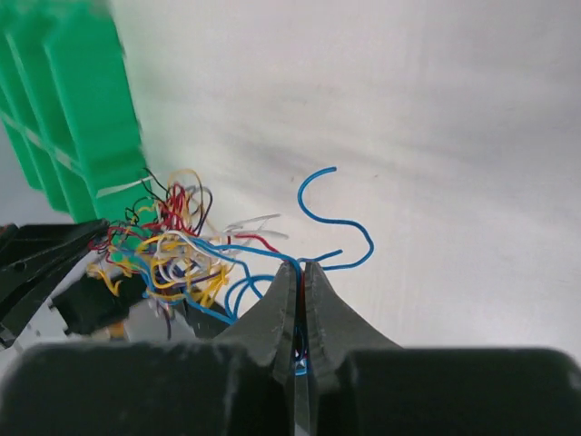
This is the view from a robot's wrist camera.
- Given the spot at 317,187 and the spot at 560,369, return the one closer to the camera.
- the spot at 560,369
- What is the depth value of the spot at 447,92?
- about 22.1 centimetres
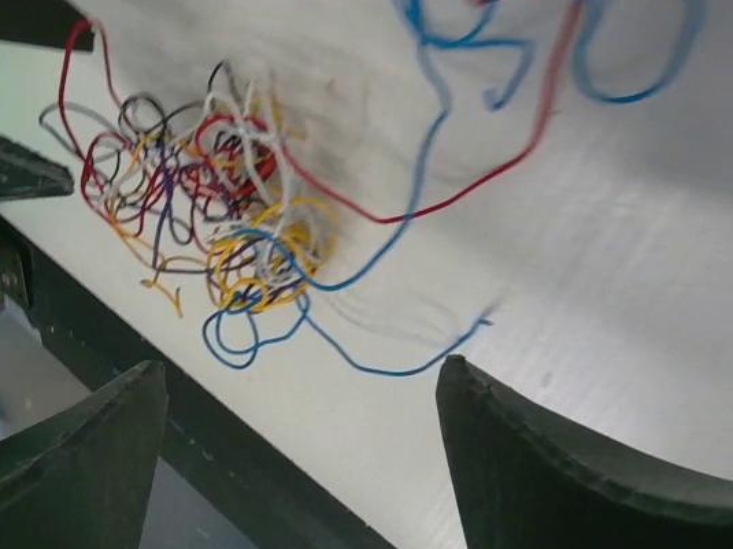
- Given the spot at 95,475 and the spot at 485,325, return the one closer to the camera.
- the spot at 95,475
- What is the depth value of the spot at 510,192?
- about 21.3 centimetres
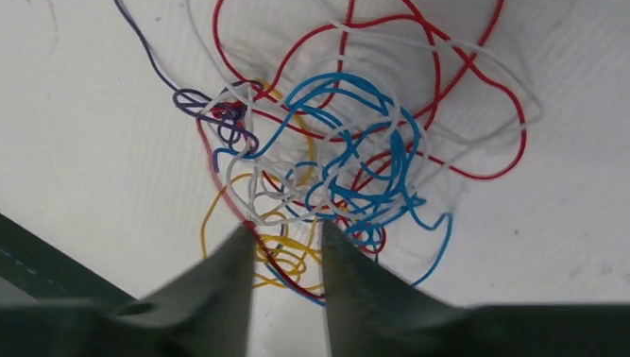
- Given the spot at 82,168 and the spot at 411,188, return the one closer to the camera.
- the spot at 411,188
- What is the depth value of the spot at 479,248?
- about 20.4 centimetres
